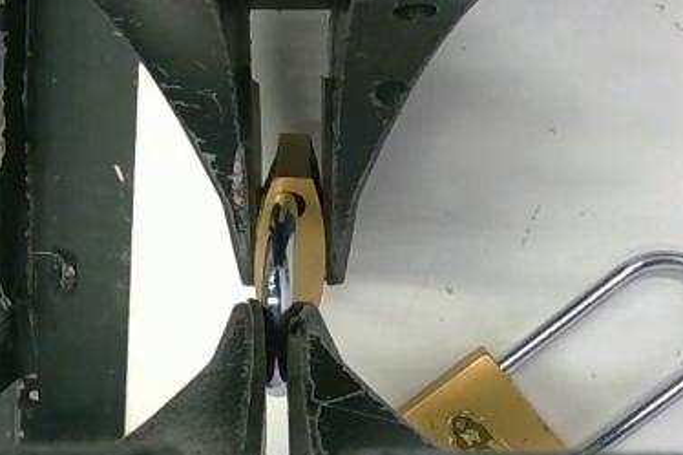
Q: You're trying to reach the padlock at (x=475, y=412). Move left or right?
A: Right
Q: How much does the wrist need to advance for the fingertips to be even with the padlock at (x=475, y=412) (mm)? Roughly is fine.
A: 16mm
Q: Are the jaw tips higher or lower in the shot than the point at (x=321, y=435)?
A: Higher
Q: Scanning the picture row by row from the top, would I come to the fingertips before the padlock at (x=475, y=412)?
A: Yes
